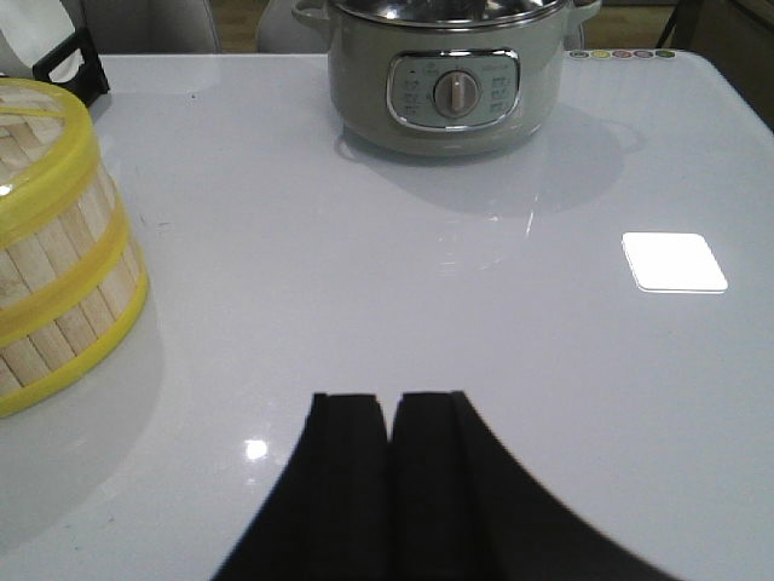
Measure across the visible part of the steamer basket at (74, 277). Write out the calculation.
Actual span ≈ 19.5 cm
Opposite edges: (73, 97), (73, 380)
Span in pixels = 380 − 97 = 283 px
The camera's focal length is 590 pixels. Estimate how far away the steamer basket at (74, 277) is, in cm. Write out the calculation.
Distance = focal length × actual span / span in pixels = 590 × 19.5 / 283 = 40.7 cm
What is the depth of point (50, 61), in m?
0.64
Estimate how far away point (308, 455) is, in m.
0.09
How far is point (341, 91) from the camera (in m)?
0.60
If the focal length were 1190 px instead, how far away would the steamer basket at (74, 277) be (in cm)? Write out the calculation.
Distance = focal length × actual span / span in pixels = 1190 × 19.5 / 283 = 82.0 cm
